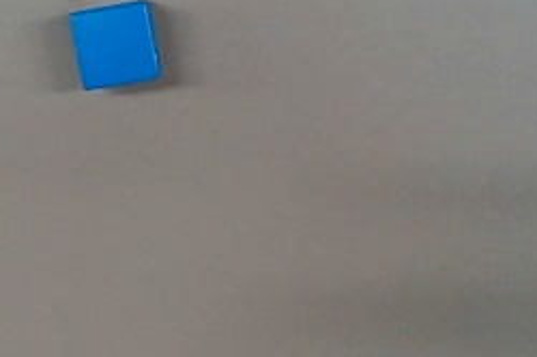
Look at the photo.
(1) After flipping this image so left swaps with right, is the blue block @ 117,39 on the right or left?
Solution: right
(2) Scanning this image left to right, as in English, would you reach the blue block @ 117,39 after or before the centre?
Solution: before
